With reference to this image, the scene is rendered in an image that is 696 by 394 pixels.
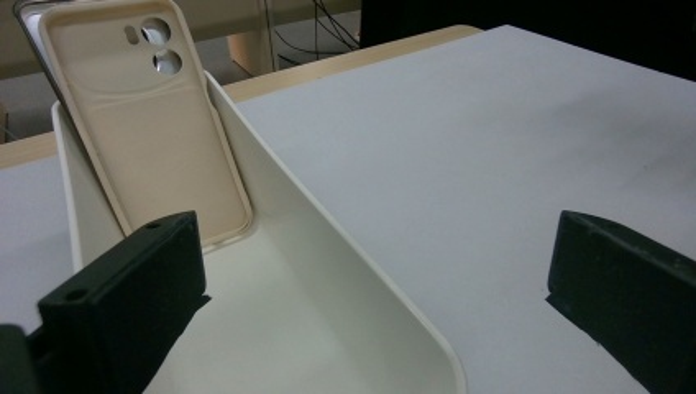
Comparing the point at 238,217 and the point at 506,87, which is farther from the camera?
the point at 506,87

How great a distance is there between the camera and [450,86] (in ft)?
1.50

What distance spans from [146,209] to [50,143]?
25.5 cm

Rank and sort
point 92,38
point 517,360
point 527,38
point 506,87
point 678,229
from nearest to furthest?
point 517,360
point 92,38
point 678,229
point 506,87
point 527,38

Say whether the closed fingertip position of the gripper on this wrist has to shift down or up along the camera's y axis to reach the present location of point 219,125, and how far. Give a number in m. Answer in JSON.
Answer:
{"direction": "up", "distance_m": 0.061}

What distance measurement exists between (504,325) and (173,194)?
0.24m

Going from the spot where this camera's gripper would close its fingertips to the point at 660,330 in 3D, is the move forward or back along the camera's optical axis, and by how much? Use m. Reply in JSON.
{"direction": "back", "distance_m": 0.047}

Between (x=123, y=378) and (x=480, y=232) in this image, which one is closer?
(x=123, y=378)

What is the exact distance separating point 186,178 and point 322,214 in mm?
146

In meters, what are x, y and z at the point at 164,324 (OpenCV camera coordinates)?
(-0.038, 0.026, 0.073)

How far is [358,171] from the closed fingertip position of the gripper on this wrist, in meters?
0.21

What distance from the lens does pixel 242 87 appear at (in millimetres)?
495

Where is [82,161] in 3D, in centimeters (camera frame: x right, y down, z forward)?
(-16.3, -2.2, 21.7)

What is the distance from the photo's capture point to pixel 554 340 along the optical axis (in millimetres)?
210

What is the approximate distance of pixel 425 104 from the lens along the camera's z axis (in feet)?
1.38

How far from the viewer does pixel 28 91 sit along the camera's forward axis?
184.7cm

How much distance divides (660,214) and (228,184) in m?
0.35

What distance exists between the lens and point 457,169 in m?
0.33

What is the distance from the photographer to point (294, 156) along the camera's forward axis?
1.122 ft

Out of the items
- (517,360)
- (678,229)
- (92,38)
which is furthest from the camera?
(678,229)

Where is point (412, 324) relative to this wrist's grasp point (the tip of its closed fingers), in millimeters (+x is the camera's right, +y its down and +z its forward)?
(14, 38, 15)

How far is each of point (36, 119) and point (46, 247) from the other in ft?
6.41

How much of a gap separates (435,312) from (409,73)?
35.9 centimetres

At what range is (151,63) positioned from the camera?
24.7 cm

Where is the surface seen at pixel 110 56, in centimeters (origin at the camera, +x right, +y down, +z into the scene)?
(-15.7, -9.3, 23.4)

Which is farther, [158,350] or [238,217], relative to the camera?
[238,217]

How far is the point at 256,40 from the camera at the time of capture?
174.3 centimetres
